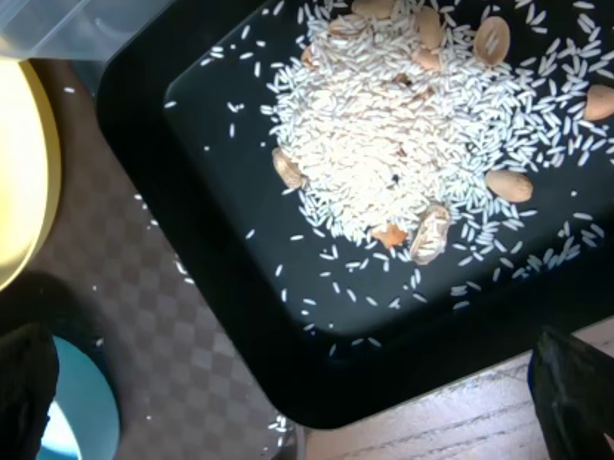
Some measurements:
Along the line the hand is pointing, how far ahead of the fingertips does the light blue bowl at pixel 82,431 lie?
approximately 11.3 centimetres
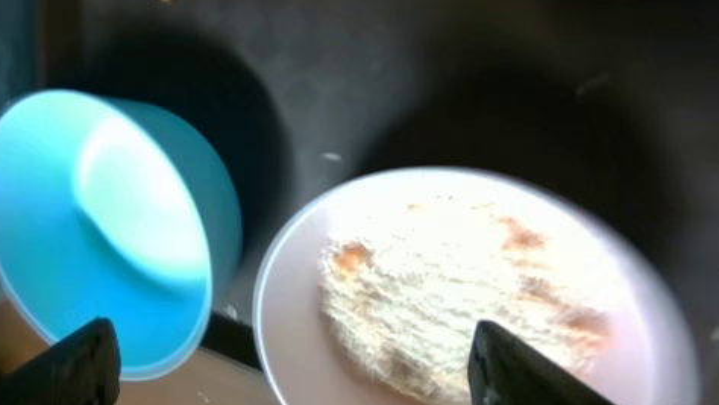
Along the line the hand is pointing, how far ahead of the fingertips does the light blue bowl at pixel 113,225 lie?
approximately 14.2 centimetres
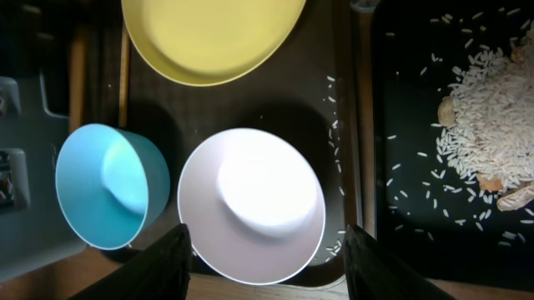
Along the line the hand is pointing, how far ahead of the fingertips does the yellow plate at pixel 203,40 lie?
approximately 20.2 centimetres
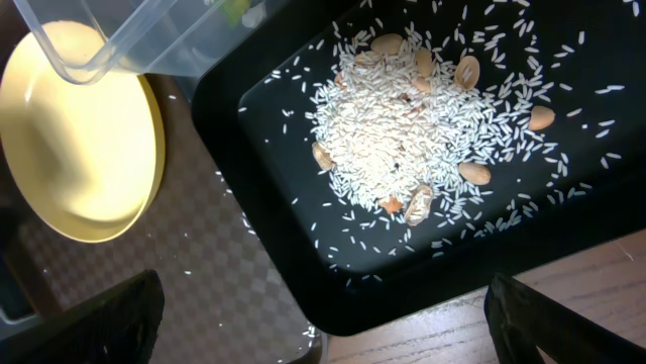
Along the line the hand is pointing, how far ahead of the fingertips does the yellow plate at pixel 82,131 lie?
approximately 21.5 centimetres
